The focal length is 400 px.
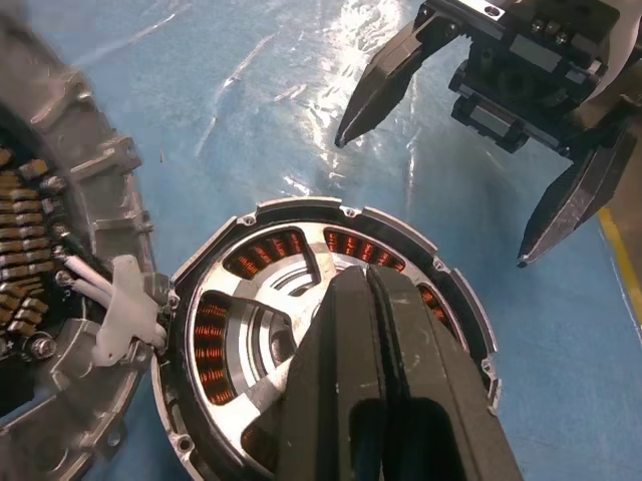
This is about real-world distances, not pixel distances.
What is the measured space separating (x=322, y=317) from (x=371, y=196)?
0.127m

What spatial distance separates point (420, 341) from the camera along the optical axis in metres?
0.067

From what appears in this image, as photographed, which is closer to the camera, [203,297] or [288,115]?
[203,297]

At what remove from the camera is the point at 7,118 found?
0.262 feet

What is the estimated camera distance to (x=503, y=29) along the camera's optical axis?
156mm

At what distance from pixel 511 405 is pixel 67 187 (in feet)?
0.544

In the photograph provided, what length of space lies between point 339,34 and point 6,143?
0.839 feet

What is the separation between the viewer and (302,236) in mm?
129

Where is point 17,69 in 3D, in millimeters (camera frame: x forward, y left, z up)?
(80, 62, 36)

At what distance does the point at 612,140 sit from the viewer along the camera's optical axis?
0.154m

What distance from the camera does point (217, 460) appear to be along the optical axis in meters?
0.091

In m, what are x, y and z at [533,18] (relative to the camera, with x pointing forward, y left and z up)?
(0.150, -0.082, 0.088)

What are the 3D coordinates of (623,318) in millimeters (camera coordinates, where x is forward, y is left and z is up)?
(201, -155, -38)

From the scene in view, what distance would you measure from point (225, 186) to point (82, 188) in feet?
0.298

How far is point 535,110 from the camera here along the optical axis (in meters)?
0.173

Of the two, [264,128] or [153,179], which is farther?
[264,128]

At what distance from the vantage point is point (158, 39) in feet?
0.754

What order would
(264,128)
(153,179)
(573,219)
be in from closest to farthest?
(573,219) < (153,179) < (264,128)

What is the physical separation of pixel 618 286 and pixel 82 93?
0.845ft

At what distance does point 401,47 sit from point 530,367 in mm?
148

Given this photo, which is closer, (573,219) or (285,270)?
(285,270)

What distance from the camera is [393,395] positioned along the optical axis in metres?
0.060

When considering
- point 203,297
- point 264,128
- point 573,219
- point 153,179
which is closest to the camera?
point 203,297
